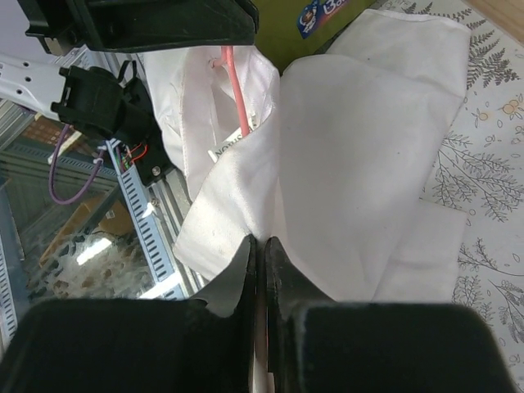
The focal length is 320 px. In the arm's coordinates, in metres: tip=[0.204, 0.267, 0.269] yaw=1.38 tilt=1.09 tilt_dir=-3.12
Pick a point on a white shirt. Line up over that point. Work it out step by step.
White shirt: pixel (368, 155)
Spot straight below the gripper: (348, 250)
Gap right in the image ≈ 0.032 m
Gap up in the image ≈ 0.105 m
Image right, in the arm's axes = (cos(yaw), sin(yaw)) = (cos(1.38), sin(1.38)) = (0.190, 0.982)
Image up, in the arm's axes = (-sin(yaw), cos(yaw)) = (-0.982, 0.190)
Move = gap right × image right + gap up × image up = 0.032 × (0.190, 0.982) + 0.105 × (-0.982, 0.190) = (-0.097, 0.051) m
Target = tip + move = (0.204, 0.267) + (-0.097, 0.051) = (0.107, 0.318) m
Distance to move = √((-0.097)² + 0.051²) = 0.110 m
Lined up before the move (within 0.02 m)? 0.110 ≥ 0.02, so no
